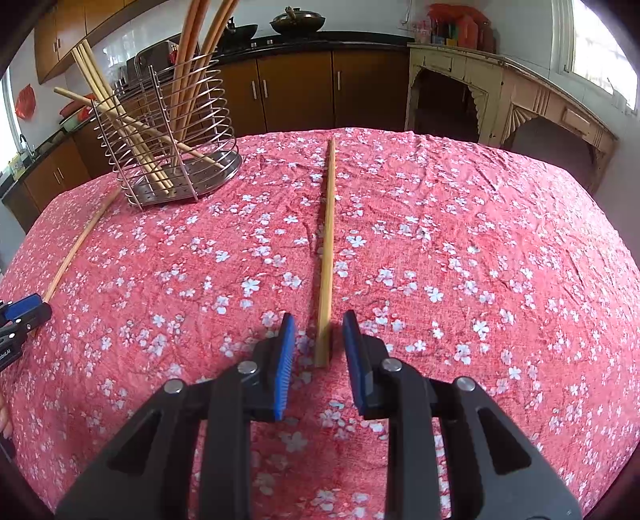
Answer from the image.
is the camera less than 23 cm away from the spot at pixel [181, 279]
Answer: Yes
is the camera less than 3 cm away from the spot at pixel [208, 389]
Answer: No
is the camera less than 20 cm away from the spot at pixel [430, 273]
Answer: Yes
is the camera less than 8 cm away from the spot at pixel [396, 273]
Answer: No
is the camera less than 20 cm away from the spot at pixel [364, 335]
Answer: Yes
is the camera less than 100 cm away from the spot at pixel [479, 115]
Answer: Yes
